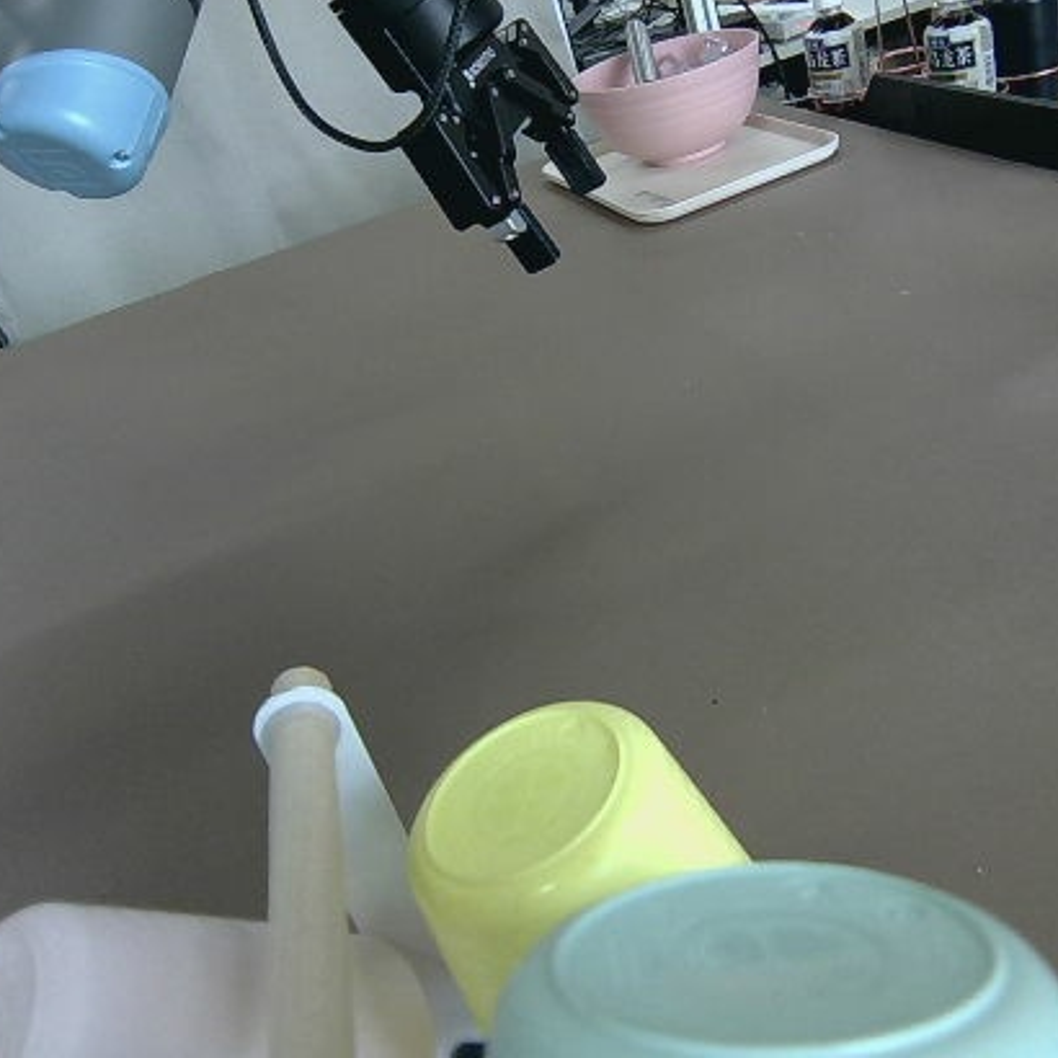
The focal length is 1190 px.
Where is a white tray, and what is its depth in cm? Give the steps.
Location: (770, 148)
Edges: (592, 198), (837, 135)
Span in pixels = √((837 - 592)² + (198 - 135)²) = 253 px
Physical span ≈ 24.7 cm
Depth = focal length · physical span / span in pixels = 1190 · 24.7 / 253 = 116.2 cm
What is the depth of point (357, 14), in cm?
58.1
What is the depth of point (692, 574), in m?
0.586
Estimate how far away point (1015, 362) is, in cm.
68.8
